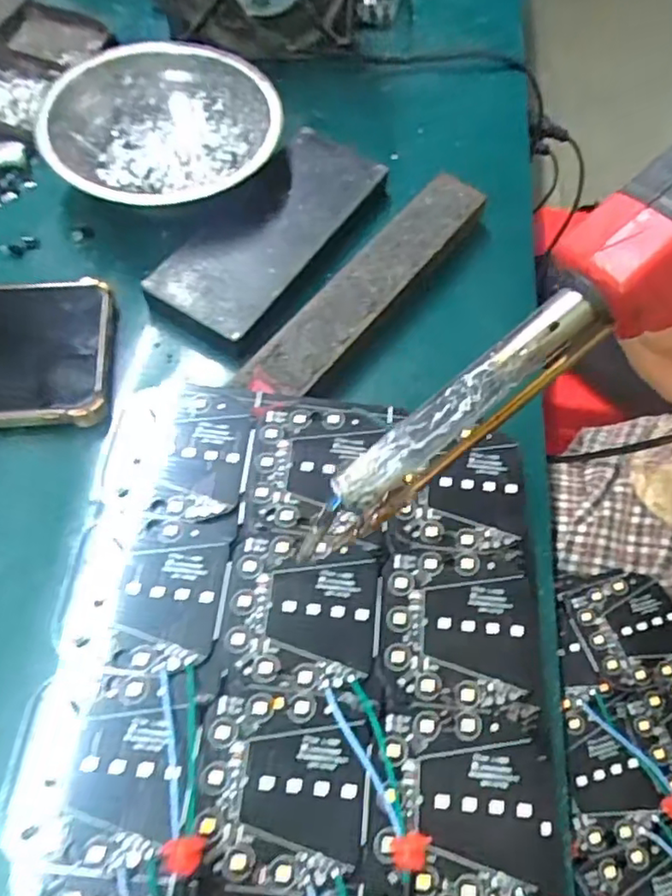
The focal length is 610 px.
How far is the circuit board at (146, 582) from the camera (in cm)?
21.2
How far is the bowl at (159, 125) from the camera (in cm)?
34.4
